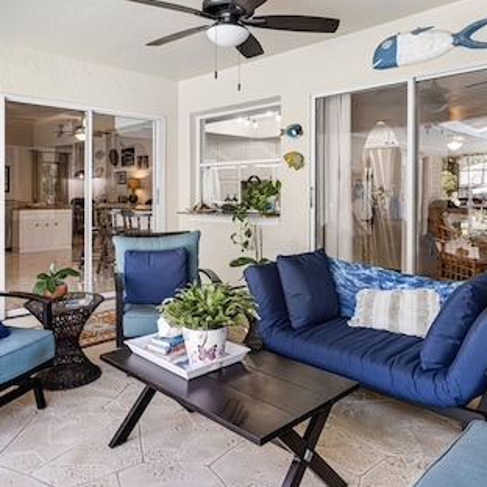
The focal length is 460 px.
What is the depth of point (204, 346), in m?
2.141
